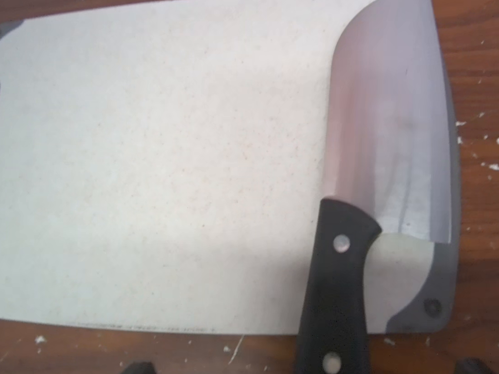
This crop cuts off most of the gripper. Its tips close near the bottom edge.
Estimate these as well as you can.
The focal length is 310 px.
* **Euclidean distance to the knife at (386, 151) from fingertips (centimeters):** 12
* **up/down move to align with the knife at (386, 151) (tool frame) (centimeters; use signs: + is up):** 3
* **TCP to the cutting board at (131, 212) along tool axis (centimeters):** 10
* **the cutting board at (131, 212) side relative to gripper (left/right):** left
